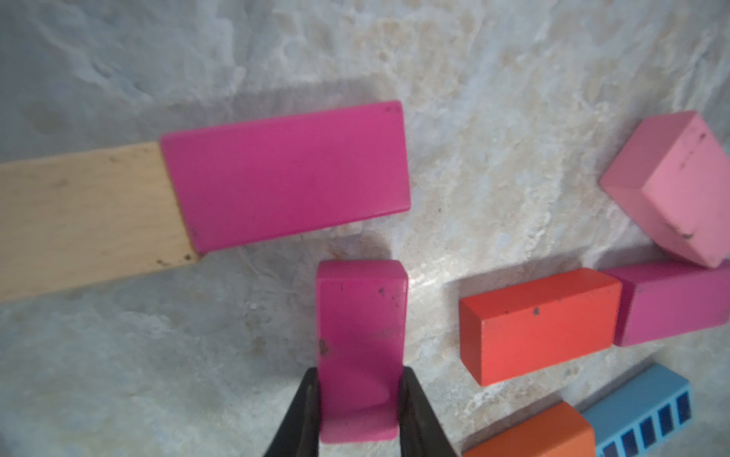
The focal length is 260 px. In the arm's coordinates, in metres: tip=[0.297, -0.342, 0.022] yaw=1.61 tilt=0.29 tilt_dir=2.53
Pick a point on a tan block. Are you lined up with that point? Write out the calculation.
Tan block: at (86, 214)
Where the gripper would land: (359, 377)
Error right in the image ≈ -0.070 m
Error up in the image ≈ 0.061 m
Image right, in the arm's axes = (cos(yaw), sin(yaw)) = (cos(1.61), sin(1.61)) = (-0.039, 0.999)
Image up, in the arm's axes = (-sin(yaw), cos(yaw)) = (-0.999, -0.039)
Move = error right × image right + error up × image up = -0.070 × (-0.039, 0.999) + 0.061 × (-0.999, -0.039) = (-0.058, -0.072) m
Goal = tip + move = (0.297, -0.342) + (-0.058, -0.072) = (0.239, -0.414) m
Length of the move = √((-0.058)² + (-0.072)²) = 0.092 m
Lined up (within 0.02 m)? 0.092 ≥ 0.02, so no
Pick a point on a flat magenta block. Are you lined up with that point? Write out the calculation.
Flat magenta block: at (284, 174)
Where the gripper would land: (359, 377)
Error right in the image ≈ -0.021 m
Error up in the image ≈ 0.070 m
Image right, in the arm's axes = (cos(yaw), sin(yaw)) = (cos(1.61), sin(1.61)) = (-0.039, 0.999)
Image up, in the arm's axes = (-sin(yaw), cos(yaw)) = (-0.999, -0.039)
Move = error right × image right + error up × image up = -0.021 × (-0.039, 0.999) + 0.070 × (-0.999, -0.039) = (-0.069, -0.024) m
Goal = tip + move = (0.297, -0.342) + (-0.069, -0.024) = (0.228, -0.366) m
Length of the move = √((-0.069)² + (-0.024)²) = 0.073 m
Lined up (within 0.02 m)? 0.073 ≥ 0.02, so no
